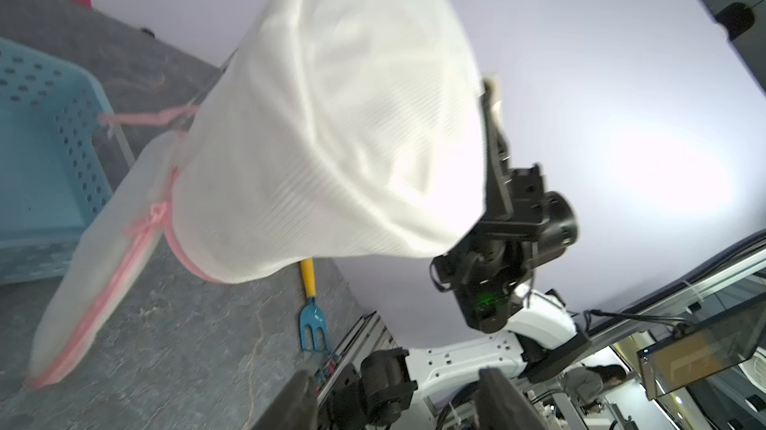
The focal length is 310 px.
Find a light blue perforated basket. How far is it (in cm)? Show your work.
Location: (27, 187)
Edges: (28, 48), (28, 280)
Size in the image = 280 - 48 = 232 px
Actual size ~ 21.7 cm
Distance from the camera = focal length * actual size / size in the image = 310 * 21.7 / 232 = 29.0 cm
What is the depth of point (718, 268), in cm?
62.6
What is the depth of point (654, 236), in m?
0.655
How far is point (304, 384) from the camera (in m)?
0.080
